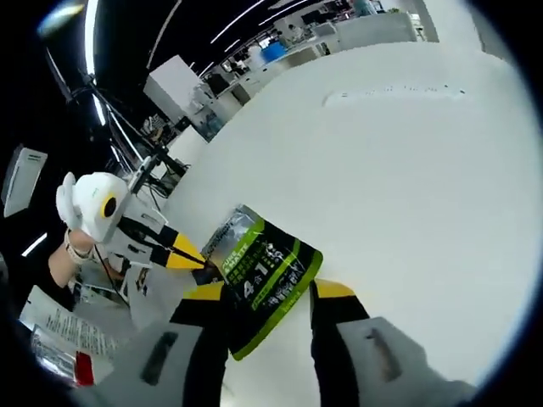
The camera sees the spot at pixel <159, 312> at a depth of 20.8 cm.
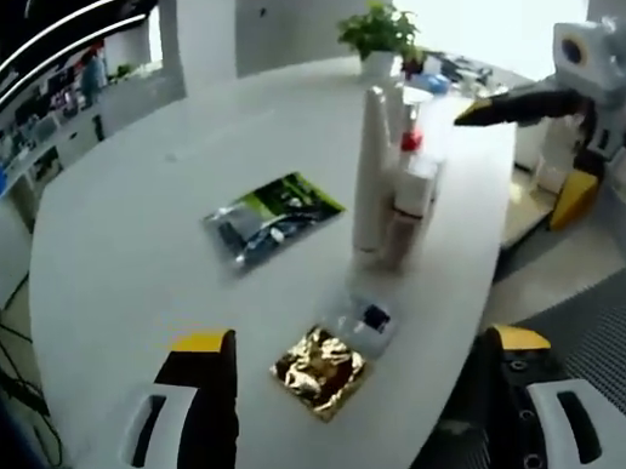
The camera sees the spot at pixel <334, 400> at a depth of 17.3 cm.
